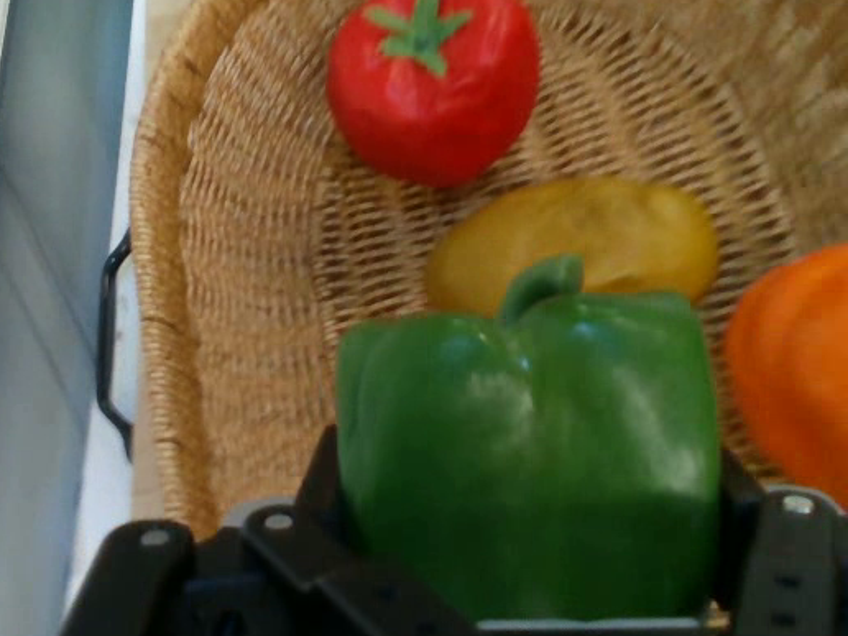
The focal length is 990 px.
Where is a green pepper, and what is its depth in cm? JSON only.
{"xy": [531, 449], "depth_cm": 14.3}
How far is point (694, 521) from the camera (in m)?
0.14
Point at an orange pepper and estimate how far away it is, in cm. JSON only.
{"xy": [788, 332], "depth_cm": 27.1}
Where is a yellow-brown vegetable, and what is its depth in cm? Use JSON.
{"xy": [645, 235], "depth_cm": 30.6}
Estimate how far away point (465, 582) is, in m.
0.14
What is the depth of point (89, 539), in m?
0.41
